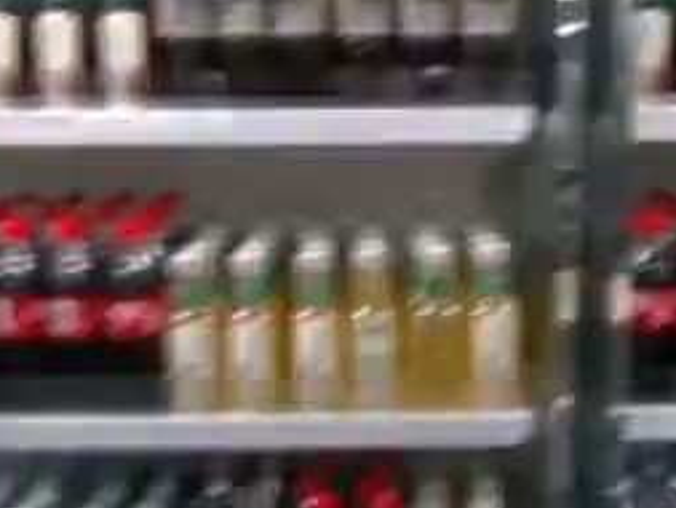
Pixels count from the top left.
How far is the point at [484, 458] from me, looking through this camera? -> 1237 millimetres.
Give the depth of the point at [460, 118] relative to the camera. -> 1024 millimetres.
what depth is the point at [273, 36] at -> 1071 millimetres.
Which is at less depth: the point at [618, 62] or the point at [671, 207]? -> The point at [618, 62].
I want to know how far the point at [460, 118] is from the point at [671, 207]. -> 323 millimetres.
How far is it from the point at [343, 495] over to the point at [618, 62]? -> 620 millimetres.
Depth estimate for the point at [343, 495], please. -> 1119 millimetres.
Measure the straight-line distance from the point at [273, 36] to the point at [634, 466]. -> 760 millimetres.
